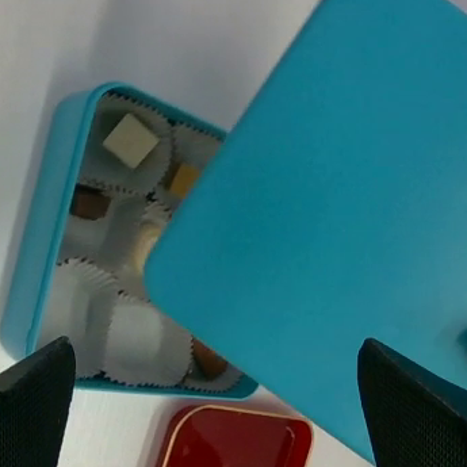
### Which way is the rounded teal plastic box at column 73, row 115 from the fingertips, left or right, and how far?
8.6 cm left

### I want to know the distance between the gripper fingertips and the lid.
12.4 cm

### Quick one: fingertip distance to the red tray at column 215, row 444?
33.7 cm

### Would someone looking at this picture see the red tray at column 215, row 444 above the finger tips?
no

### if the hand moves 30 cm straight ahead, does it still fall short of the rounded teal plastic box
no

